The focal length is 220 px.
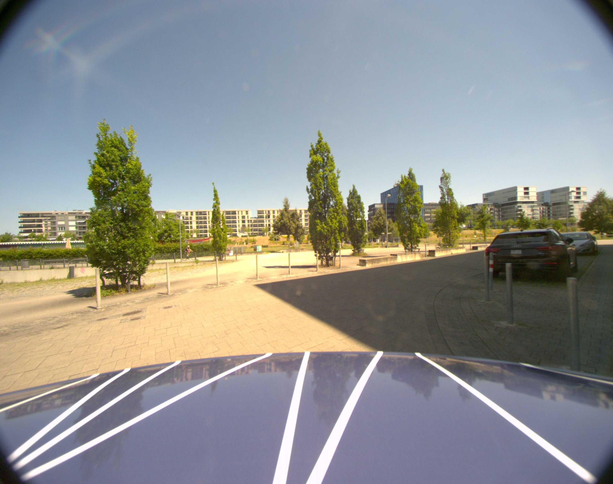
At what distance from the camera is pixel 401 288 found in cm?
684

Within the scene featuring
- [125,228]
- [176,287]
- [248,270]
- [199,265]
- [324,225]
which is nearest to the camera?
[125,228]

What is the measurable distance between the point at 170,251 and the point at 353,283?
29.6m

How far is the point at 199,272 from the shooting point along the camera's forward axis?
12766 millimetres

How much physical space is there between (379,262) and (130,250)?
11.3 meters

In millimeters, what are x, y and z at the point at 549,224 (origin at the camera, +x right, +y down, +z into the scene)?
(59248, -4788, 52691)

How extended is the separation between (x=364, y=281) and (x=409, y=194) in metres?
12.2

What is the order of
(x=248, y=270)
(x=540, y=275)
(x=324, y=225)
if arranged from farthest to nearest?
1. (x=248, y=270)
2. (x=324, y=225)
3. (x=540, y=275)

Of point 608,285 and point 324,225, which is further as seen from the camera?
point 324,225

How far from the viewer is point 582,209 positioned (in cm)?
3932

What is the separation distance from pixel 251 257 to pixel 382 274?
17.7 m

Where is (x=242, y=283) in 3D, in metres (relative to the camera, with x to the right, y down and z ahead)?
(-2.56, 1.55, 8.48)

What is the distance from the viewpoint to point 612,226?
36.8 meters

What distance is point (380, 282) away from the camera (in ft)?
24.9

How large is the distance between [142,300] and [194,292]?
1.41 meters

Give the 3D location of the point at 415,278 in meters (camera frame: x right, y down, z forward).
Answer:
(4.12, 1.31, 8.21)

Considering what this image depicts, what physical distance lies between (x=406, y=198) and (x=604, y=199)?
157ft

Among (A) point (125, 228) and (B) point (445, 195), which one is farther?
(B) point (445, 195)

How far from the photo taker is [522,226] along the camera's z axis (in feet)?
166

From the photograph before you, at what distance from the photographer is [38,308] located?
594 centimetres

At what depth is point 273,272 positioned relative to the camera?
11607 mm

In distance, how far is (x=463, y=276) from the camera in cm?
852

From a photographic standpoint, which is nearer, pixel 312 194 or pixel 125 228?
pixel 125 228
